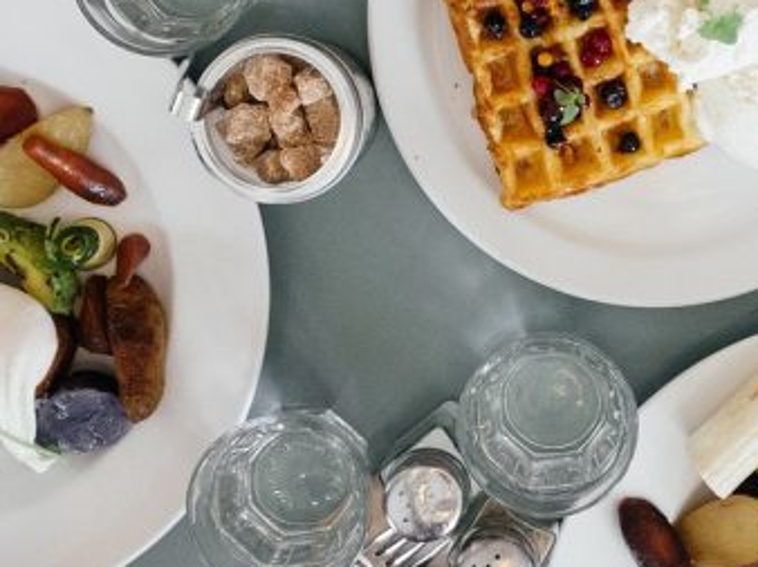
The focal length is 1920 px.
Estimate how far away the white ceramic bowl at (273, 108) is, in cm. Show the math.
Edges: (172, 110), (375, 110)
Real span: about 9.2 cm
Span in the image = 375 - 172 = 203 px
Depth = focal length * real span / span in the image = 1920 * 9.2 / 203 = 87.0 cm
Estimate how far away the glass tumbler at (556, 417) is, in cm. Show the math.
Edges: (546, 335), (546, 524)
Real span: about 8.6 cm
Span in the image = 524 - 335 = 189 px
Depth = focal length * real span / span in the image = 1920 * 8.6 / 189 = 87.4 cm
